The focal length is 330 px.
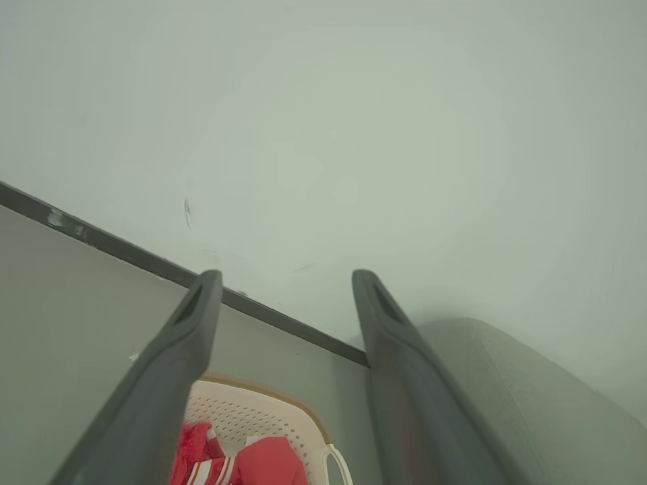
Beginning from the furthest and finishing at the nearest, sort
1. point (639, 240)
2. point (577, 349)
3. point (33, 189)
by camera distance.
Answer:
point (577, 349), point (639, 240), point (33, 189)

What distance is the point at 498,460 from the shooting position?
0.183ft

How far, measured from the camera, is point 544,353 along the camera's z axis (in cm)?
92.5

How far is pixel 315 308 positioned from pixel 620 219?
0.625m

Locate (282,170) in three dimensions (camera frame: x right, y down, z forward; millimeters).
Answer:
(-70, -119, 548)

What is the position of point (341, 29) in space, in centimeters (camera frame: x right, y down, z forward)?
(2.4, -28.2, 43.1)

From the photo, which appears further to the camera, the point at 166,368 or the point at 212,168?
the point at 212,168

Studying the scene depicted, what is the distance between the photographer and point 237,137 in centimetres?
50.7

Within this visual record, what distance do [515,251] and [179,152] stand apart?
25.90 inches

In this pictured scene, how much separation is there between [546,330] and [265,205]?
2.511ft

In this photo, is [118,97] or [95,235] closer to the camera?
[118,97]

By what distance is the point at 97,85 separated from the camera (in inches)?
17.28

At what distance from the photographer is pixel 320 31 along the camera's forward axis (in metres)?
0.430

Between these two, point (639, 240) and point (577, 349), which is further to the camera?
point (577, 349)

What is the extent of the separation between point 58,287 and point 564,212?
0.901 m

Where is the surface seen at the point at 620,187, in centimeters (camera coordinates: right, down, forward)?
(52.6, -9.8, 61.5)

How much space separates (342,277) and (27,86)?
2.059ft

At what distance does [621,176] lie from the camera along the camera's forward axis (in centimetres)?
60.2

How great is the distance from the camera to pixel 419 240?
0.661m

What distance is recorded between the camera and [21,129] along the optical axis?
1.519 feet

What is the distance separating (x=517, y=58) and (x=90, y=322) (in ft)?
2.496

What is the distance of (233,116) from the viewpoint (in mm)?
485

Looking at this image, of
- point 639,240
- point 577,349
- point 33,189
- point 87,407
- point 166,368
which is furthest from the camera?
point 577,349
